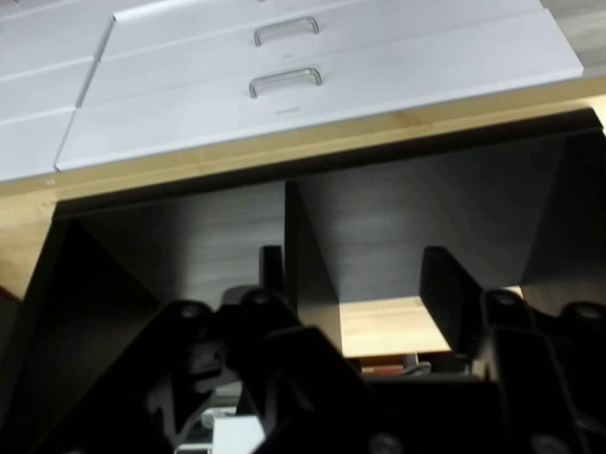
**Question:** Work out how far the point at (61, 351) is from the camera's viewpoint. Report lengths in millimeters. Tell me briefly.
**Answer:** Maybe 639 millimeters.

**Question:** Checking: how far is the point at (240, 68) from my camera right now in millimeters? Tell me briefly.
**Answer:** Maybe 773 millimeters.

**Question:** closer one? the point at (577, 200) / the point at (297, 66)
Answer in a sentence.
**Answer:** The point at (577, 200) is nearer the lens.

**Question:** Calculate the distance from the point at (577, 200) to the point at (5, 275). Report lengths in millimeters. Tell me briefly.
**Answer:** About 995 millimeters, straight-line.

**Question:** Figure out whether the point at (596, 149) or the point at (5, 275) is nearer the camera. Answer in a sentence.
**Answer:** That's the point at (596, 149).

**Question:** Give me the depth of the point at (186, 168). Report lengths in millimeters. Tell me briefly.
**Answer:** 680 millimeters or so.

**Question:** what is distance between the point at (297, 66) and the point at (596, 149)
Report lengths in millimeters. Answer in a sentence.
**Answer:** That's roughly 429 millimeters.

